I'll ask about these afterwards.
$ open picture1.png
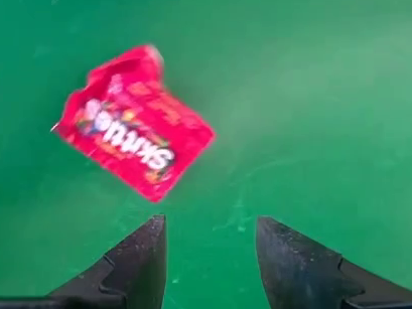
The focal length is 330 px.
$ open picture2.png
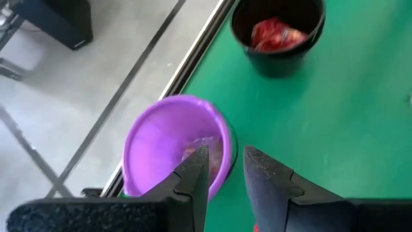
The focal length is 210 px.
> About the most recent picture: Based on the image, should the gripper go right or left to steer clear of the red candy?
left
